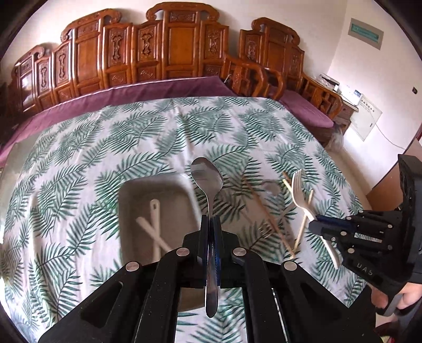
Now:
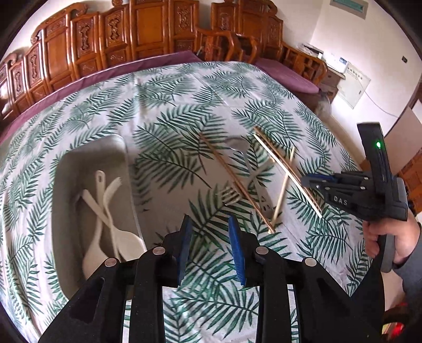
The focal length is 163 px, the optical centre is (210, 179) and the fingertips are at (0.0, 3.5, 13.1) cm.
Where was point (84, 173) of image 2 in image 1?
[135, 198]
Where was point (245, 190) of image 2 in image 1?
[276, 225]
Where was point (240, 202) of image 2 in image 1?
[272, 235]
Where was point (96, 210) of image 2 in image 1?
[153, 235]
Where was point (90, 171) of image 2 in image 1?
[142, 198]
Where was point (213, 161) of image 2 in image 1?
[253, 201]
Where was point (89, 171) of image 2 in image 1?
[141, 197]
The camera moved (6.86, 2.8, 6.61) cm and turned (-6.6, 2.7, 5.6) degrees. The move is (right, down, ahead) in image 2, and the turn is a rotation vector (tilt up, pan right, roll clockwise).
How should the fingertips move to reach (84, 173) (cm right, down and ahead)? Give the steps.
Same point in image 1: (135, 198)
Lens distortion: too large to triangulate
Estimated depth: about 20.3 cm
Right of the camera: about -20.4 cm
Down from the camera: about -1.0 cm
From the fingertips = (right, down, depth) - fingertips = (-20.4, -1.0, 20.3) - (0.0, 3.5, 13.1) = (-20.4, -4.5, 7.2) cm
Between the fingers? no
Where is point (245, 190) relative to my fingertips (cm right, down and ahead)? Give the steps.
Same point in image 1: (276, 225)
Lens distortion: too large to triangulate
Estimated depth: about 22.7 cm
Right of the camera = (x - centre x) * depth / focal length = (245 - 210) * 22.7 / 163 = 4.9 cm
Down from the camera = (y - centre y) * depth / focal length = (190 - 179) * 22.7 / 163 = 1.5 cm
From the fingertips = (right, down, depth) - fingertips = (4.9, 1.5, 22.7) - (0.0, 3.5, 13.1) = (4.9, -2.0, 9.6) cm
Between the fingers? no
